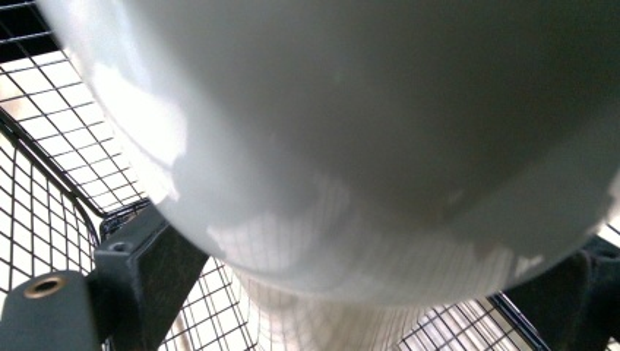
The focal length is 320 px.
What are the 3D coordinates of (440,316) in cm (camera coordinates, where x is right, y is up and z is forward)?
(7.8, -8.3, 18.6)

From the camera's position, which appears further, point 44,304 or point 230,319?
point 230,319

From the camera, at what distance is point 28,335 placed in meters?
0.048

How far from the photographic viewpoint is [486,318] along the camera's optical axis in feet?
0.608

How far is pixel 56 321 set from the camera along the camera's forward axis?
0.165 feet

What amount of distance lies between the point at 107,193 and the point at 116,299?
0.219m

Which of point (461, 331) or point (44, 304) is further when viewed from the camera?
point (461, 331)

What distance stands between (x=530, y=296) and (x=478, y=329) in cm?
13.4

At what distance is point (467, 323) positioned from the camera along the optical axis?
0.603 ft

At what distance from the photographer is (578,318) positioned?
62 millimetres

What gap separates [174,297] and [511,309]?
193 millimetres

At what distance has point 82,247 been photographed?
0.214m

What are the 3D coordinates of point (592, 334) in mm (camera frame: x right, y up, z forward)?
(56, -31, 63)

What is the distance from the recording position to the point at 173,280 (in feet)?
0.242

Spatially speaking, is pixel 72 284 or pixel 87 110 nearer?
pixel 72 284

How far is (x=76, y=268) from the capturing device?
8.07 inches

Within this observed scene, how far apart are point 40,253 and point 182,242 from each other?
0.209 m

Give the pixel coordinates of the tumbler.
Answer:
[351, 132]
